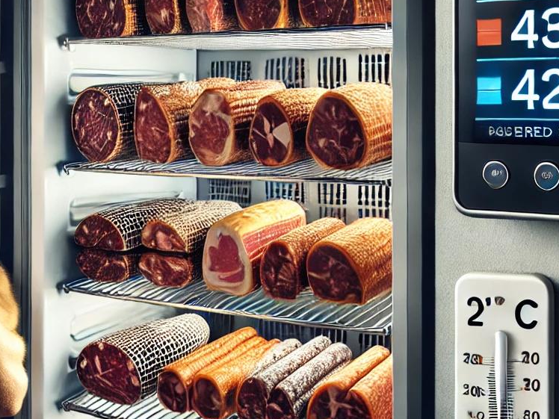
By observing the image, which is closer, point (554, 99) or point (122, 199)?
point (554, 99)

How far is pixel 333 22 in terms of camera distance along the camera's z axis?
1.85 meters

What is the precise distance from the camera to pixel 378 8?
73.6 inches

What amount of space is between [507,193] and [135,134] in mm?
1002

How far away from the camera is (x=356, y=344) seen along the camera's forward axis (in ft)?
7.71

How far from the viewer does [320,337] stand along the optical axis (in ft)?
7.54

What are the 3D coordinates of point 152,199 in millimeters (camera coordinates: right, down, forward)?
(-358, -29, 2522)

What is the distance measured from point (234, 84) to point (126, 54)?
1.33 feet

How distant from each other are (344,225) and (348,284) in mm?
334

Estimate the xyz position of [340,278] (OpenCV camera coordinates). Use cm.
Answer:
(12, 14, 187)

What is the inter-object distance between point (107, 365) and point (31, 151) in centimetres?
53

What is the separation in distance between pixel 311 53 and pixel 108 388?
102 cm

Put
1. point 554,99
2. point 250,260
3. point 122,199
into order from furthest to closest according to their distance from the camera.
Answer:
point 122,199 → point 250,260 → point 554,99

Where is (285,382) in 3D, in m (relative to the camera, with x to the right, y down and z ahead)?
(0.01, 0.37, 1.94)

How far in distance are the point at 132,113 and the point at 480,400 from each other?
1.08 m

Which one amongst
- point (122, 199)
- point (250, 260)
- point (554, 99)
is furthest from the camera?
point (122, 199)

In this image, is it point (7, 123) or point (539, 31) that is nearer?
point (539, 31)

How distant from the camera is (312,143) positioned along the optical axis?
6.18 feet

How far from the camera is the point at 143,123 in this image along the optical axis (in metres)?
2.10

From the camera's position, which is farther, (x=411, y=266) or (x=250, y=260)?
(x=250, y=260)

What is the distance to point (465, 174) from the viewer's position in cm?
144

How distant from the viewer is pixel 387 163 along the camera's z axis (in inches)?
77.6

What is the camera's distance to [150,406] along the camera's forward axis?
7.32 ft
